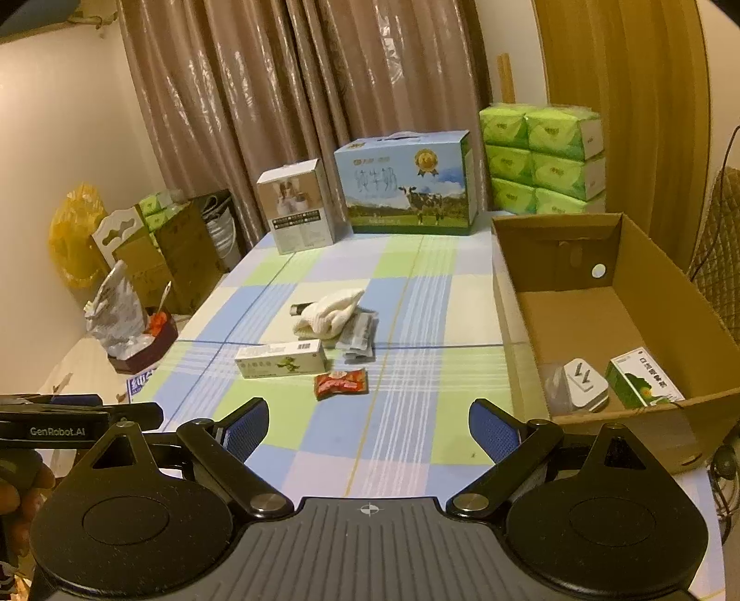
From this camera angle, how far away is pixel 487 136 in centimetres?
67.2

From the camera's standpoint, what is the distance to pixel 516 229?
0.445 metres

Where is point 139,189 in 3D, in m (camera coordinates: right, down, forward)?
(-1.408, -0.795, 1.665)

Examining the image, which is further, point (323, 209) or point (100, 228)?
point (100, 228)

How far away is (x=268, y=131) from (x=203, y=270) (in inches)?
30.12

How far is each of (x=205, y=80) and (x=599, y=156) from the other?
5.756ft

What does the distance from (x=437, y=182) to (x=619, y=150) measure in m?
0.478

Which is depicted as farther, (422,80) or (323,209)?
(422,80)

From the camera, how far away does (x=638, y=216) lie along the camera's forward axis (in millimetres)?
671

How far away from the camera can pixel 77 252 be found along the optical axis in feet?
3.802

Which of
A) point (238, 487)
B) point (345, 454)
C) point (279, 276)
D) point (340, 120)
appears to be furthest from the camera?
point (340, 120)

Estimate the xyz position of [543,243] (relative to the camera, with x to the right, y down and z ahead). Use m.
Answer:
(0.252, -0.111, 0.450)

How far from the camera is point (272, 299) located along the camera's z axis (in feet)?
2.131

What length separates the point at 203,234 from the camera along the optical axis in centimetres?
145.1

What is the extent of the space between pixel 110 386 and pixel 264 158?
1.293 meters

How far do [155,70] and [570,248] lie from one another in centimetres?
219.7

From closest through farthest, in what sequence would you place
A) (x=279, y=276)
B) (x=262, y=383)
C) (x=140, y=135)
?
(x=262, y=383) → (x=279, y=276) → (x=140, y=135)

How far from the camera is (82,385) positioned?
3.384 feet

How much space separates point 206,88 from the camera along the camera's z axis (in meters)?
1.337

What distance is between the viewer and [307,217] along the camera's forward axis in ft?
2.425

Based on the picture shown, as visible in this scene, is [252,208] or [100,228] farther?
[252,208]

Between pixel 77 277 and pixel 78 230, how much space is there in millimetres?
236

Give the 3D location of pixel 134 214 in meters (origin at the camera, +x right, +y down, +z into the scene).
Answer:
(-1.184, -0.529, 1.390)
